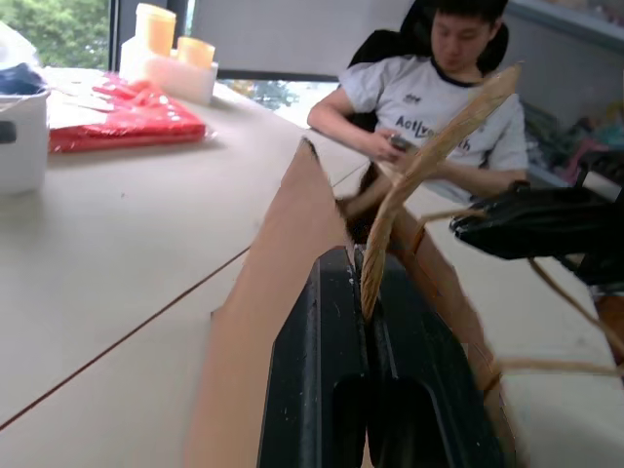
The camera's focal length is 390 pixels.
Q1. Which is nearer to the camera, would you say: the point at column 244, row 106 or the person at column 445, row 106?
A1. That would be the point at column 244, row 106.

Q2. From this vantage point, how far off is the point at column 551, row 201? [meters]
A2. About 0.181 m.

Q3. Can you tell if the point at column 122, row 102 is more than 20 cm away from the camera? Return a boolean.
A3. True

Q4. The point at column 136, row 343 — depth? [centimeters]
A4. I'd estimate 23.9 cm.

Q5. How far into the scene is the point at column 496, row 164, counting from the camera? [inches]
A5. Roughly 39.6 in.

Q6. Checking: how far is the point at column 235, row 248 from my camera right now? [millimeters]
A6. 367 mm or so.

